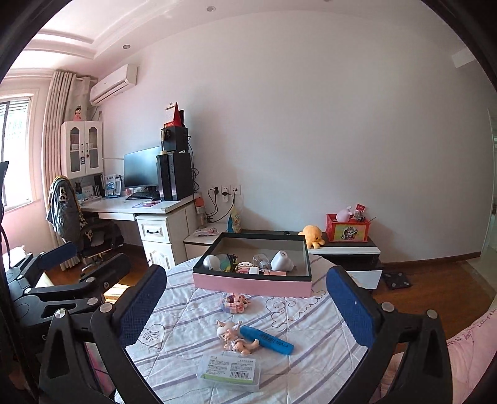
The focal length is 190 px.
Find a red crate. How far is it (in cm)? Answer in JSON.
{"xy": [348, 228], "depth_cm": 127.6}
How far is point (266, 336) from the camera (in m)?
0.284
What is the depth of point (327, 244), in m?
1.298
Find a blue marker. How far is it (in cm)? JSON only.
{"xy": [269, 339], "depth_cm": 27.8}
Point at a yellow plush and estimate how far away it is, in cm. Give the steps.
Location: (312, 235)
Edge pixels: (305, 225), (319, 247)
Size in pixels = sqrt((319 - 305)**2 + (247 - 225)**2) = 26 px
True size ~ 18.3 cm
Depth = focal length * true size / size in pixels = 190 * 18.3 / 26 = 133.7 cm
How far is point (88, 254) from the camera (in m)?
1.351
